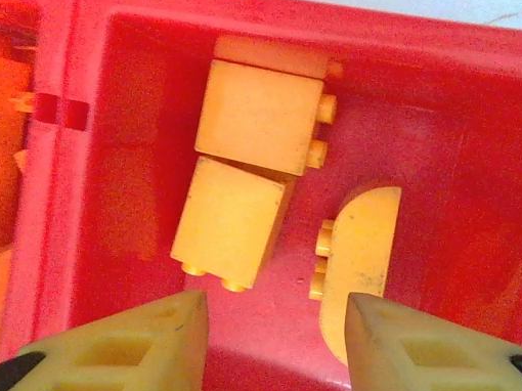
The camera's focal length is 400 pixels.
What's the distance between the gripper's fingertips and the curved yellow brick located at <360, 234>? ~4.6 cm
how far is the yellow lego located at <230, 221> off the gripper centerline, left or right? 1.5 cm to the left
Determine the axial distance between the fingertips and the yellow lego located at <230, 221>. ~4.5 cm
